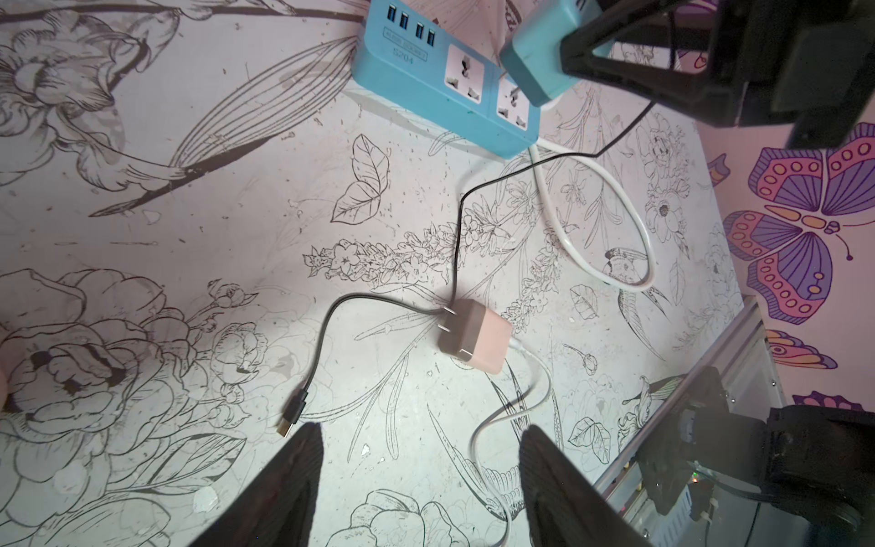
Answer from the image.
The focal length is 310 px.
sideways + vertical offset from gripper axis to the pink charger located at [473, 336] right 36 millimeters / down 51 millimeters
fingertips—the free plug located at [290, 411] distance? around 119 millimeters
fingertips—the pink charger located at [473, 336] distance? around 128 millimeters
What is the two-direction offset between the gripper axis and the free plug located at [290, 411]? left 78 millimeters / down 64 millimeters
